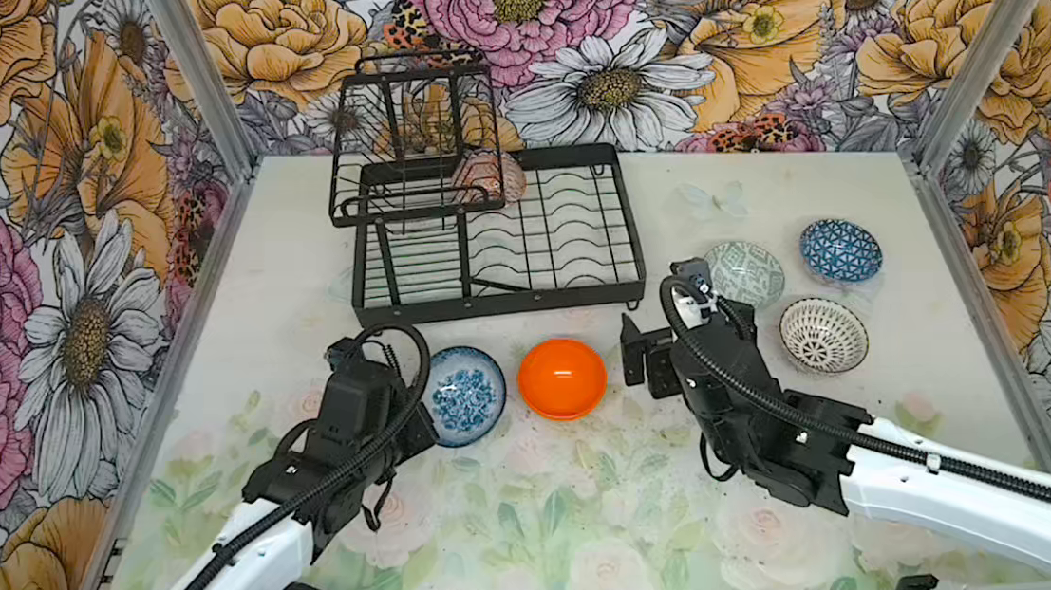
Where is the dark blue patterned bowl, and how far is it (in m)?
(841, 251), 1.090 m
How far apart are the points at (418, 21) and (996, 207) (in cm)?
92.0
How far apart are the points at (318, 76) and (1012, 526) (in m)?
1.050
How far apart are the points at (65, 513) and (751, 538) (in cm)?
79.0
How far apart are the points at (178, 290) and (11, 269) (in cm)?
33.2
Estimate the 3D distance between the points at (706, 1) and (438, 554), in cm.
82.0
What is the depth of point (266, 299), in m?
1.056
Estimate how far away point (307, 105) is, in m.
1.185
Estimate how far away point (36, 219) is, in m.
0.783
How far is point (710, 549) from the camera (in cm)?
83.4
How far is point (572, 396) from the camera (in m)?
0.913
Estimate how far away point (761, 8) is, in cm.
106.1
